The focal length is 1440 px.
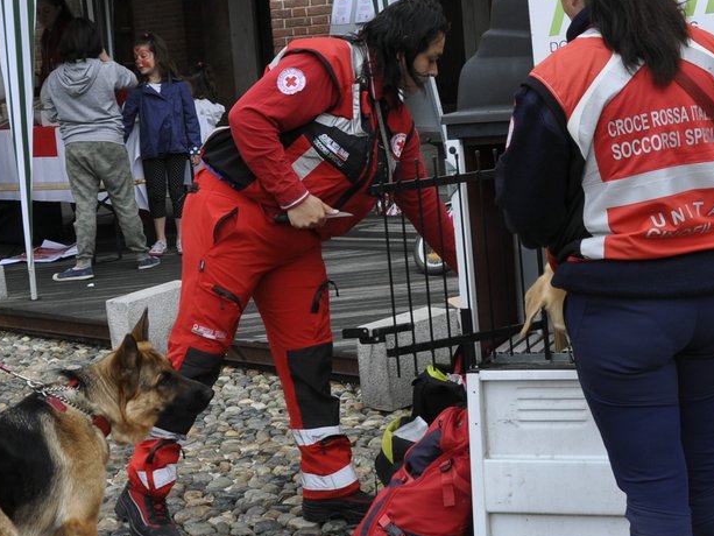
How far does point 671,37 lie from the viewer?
3241mm

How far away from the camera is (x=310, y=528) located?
17.3 feet

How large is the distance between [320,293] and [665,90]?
2.15 metres

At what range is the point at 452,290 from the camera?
8.17m

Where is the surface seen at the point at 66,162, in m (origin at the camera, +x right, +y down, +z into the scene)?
(-1.95, -0.72, 9.92)

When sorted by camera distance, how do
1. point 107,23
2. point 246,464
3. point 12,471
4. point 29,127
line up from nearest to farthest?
1. point 12,471
2. point 246,464
3. point 29,127
4. point 107,23

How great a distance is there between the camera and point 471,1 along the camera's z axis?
1778 centimetres

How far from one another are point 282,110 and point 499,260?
0.86 metres

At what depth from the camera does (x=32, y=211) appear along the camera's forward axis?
11.0 meters

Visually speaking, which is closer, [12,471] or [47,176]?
[12,471]

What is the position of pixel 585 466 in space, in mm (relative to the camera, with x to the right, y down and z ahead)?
(662, 574, 4140)

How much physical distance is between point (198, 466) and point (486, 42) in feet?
8.33

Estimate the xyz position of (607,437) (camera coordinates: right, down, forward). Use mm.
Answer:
(603, 407, 3432)

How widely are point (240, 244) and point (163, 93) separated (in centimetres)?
614

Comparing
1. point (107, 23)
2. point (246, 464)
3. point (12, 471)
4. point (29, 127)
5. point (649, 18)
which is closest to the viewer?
point (649, 18)

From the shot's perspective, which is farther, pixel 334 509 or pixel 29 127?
pixel 29 127

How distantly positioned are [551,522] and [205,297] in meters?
1.49

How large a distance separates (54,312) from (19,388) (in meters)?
1.00

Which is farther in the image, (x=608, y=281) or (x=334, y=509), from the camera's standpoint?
(x=334, y=509)

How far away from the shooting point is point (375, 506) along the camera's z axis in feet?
15.1

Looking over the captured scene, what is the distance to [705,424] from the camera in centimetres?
348

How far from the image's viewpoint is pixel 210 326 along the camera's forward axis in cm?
502

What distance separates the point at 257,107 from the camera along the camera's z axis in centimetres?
468
